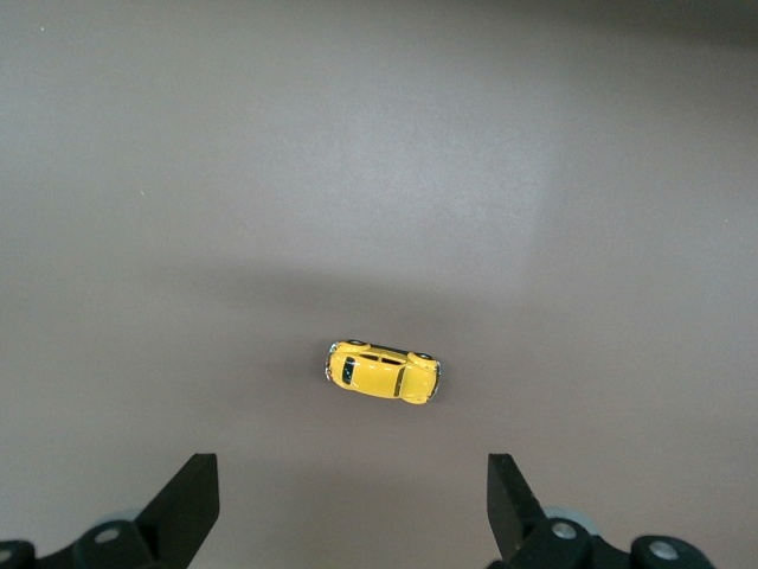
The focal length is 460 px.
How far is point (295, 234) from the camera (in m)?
0.447
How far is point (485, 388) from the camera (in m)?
0.469
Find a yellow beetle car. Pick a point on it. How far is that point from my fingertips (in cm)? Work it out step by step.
Where the fingertips would meet: pixel (353, 463), depth ≈ 16.4 cm
Yellow beetle car: pixel (381, 372), depth ≈ 42.7 cm
Ahead = object depth - fingertip depth = 42.7 - 16.4 = 26.3 cm
Right of the fingertips ≈ 1.0 cm
Down from the fingertips ≈ 1.5 cm
Straight-line distance = sqrt(ahead^2 + right^2 + down^2) = sqrt(26.3^2 + 1.0^2 + 1.5^2) = 26.4 cm
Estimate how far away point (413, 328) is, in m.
0.461
